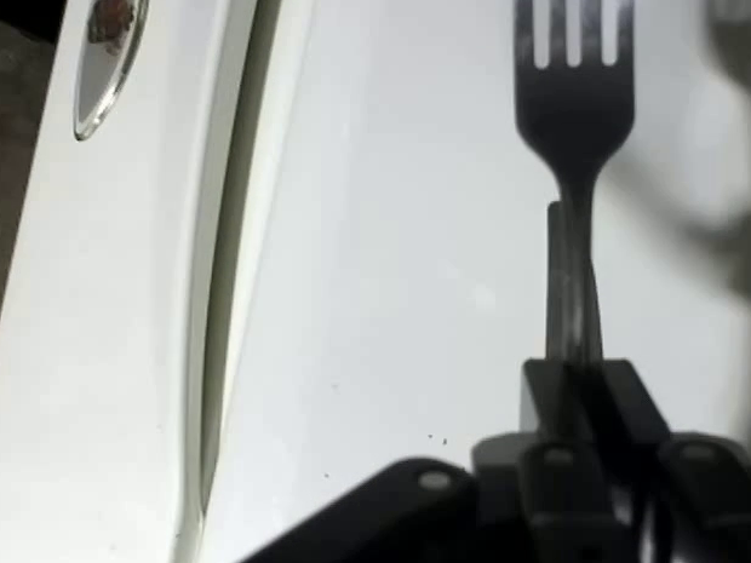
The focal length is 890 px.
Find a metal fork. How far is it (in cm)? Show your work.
Pixel: (571, 81)
Edges: (516, 117), (632, 117)
Apparent size = 632 - 516 = 116 px
Real size ~ 2.4 cm
Distance = focal length * real size / apparent size = 890 * 2.4 / 116 = 18.4 cm
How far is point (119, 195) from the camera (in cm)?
33.9
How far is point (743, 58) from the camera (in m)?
0.28
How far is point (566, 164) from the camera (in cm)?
17.7
